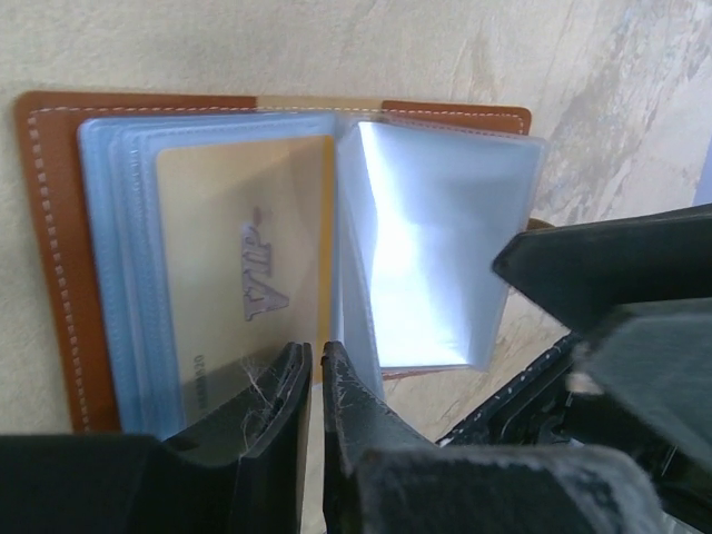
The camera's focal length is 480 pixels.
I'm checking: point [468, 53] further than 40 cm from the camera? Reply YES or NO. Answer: NO.
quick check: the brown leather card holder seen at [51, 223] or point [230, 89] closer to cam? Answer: The closer one is the brown leather card holder seen at [51, 223].
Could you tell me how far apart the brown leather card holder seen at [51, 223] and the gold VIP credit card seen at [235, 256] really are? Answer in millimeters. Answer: ~47 mm
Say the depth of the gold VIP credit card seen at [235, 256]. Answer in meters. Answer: Approximately 0.138 m.
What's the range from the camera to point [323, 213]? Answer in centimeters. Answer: It's roughly 15.5 cm from the lens.
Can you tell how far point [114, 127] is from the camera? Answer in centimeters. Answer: The depth is 10.7 cm.
